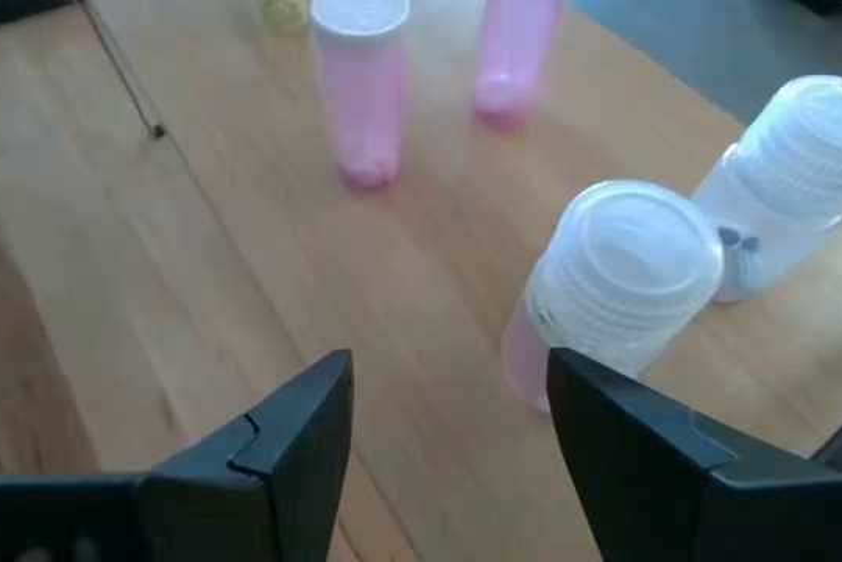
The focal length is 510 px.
Operator: do the fingertips undershoot the white cap at (817,147) when the gripper goes 5 cm forward?
[1] Yes
[2] No
Robot: 2
Operator: Is the pink bottle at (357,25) to the right of the white cap at (817,147) or to the left of it, in the image?
[1] left
[2] right
Robot: 1
Operator: So the gripper's too far from the white cap at (817,147) — which way should it move in the image, up or down?
[1] down
[2] up
Robot: 2
Operator: If the pink bottle is your reference, is the white cap at (817,147) up or down in this image?
[1] down
[2] up
Robot: 1
